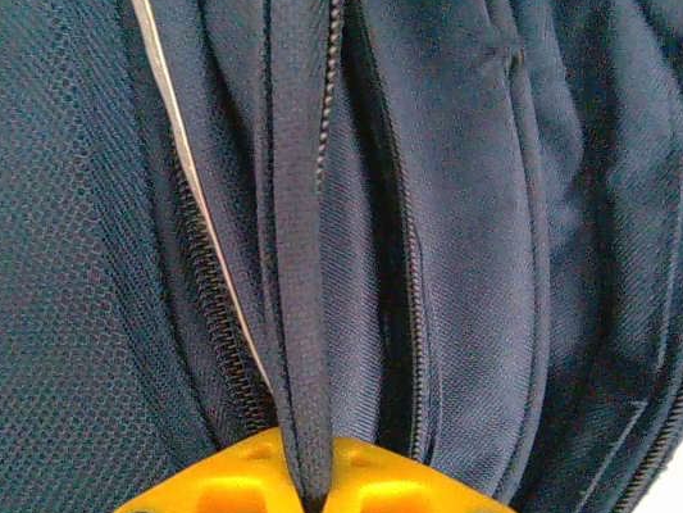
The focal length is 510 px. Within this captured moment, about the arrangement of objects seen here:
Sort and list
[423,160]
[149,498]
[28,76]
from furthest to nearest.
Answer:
[423,160] > [28,76] > [149,498]

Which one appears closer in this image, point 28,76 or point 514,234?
point 28,76

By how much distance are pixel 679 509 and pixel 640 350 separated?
0.10 metres

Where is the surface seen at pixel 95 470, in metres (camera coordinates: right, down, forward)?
(-0.050, 0.043, 0.097)

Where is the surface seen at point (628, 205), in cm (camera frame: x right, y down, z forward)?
(6.8, -1.2, 12.4)

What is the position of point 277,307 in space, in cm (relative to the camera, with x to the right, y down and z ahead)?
(-0.9, 0.7, 7.0)

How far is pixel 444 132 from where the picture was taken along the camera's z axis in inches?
4.71

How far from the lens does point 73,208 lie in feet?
0.32

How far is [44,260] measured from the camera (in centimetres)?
9.8

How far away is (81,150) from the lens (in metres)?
0.10

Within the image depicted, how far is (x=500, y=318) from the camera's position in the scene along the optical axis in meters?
0.12

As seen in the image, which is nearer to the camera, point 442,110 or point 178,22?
point 178,22

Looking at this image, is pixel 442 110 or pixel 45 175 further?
pixel 442 110

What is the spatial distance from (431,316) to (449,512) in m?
0.06

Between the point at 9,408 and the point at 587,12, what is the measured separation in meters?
0.16

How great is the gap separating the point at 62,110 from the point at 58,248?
27 mm

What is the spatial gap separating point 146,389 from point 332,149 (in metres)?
0.07

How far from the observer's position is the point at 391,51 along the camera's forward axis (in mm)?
115

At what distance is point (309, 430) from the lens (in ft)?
0.23

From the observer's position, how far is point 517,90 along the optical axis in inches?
4.86

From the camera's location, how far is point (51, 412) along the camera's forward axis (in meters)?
0.10

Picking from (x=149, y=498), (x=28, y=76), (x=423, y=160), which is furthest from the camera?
(x=423, y=160)

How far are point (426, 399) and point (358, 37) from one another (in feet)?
0.27
